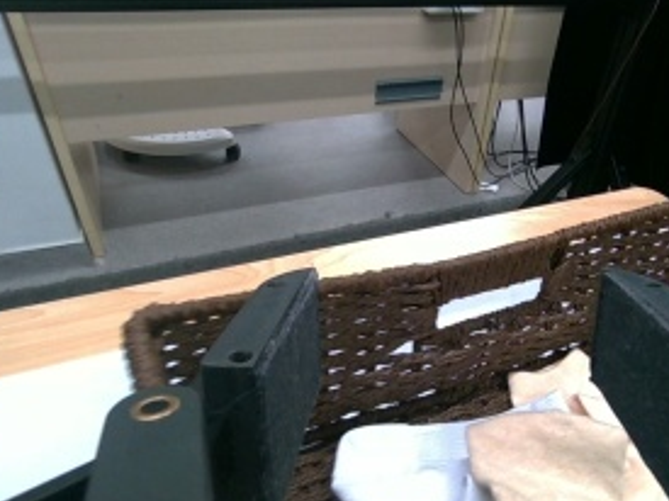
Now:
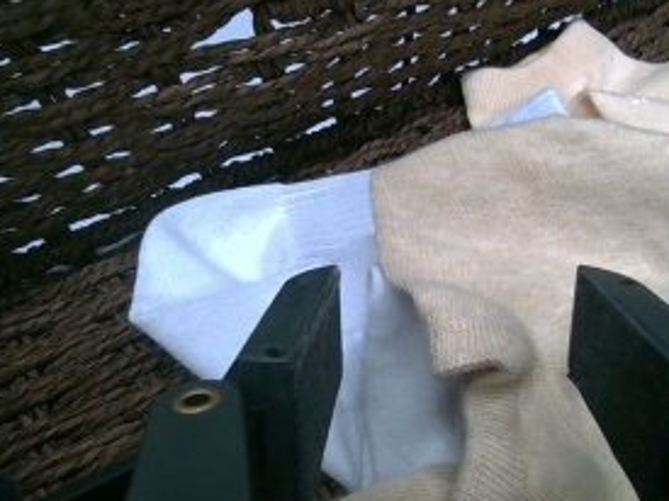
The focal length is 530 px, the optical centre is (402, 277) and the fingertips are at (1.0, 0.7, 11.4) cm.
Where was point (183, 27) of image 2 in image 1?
[385, 347]
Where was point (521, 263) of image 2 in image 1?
[539, 483]
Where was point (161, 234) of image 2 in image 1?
[347, 444]
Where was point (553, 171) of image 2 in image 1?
[556, 438]
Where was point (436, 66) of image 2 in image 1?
[494, 367]
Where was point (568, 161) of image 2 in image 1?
[563, 434]
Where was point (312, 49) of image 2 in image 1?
[437, 359]
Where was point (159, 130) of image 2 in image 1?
[357, 390]
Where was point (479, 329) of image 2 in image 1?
out of view
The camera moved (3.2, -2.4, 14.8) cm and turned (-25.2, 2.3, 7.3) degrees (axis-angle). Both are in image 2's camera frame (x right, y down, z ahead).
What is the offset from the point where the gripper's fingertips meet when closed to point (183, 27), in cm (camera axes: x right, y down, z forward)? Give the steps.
Same point in image 1: (385, 347)
Lens distortion: small
Without the rotation = (385, 347) rotated by (25.2, -2.3, -7.3) degrees = (356, 112)
Parallax in x = 356 - 183 = 173 px
Pixels from centre = 356 - 402 = -46 px
Depth = (focal length * move right - pixels from centre * move ahead) / parallax = (530 * 3.2 - (-46) * 14.8) / 173 = (1696 - (-680.8)) / 173 = 2376.8 / 173 = 13.7 cm
Right of the camera = (x - centre x) * depth / focal length = (183 - 402) * 13.7 / 530 = -5.7 cm
Down from the camera = (y - centre y) * depth / focal length = (27 - 277) * 13.7 / 530 = -6.5 cm
Offset = (right, down, depth) - fingertips = (-5.7, -6.5, 13.7) - (1.0, 0.7, 11.4) = (-6.7, -7.2, 2.3) cm
If I closed now, would that point be between the fingertips? no
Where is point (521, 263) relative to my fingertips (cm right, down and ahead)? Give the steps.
Same point in image 1: (539, 483)
Lens distortion: small
Without the rotation = (539, 483) rotated by (25.2, -2.3, -7.3) degrees = (518, 224)
Parallax in y = 224 - 263 = -39 px
Pixels from centre = 224 - 277 = -53 px
Depth = (focal length * move down - pixels from centre * move ahead) / parallax = (530 * (-2.4) - (-53) * 14.8) / (-39) = (-1272 - (-784.4)) / (-39) = -487.6 / (-39) = 12.5 cm
Right of the camera = (x - centre x) * depth / focal length = (521 - 402) * 12.5 / 530 = 2.8 cm
Down from the camera = (y - centre y) * depth / focal length = (263 - 277) * 12.5 / 530 = -0.3 cm
Offset = (right, down, depth) - fingertips = (2.8, -0.3, 12.5) - (1.0, 0.7, 11.4) = (1.8, -1.0, 1.1) cm
If I closed now, would that point be between the fingertips? maybe
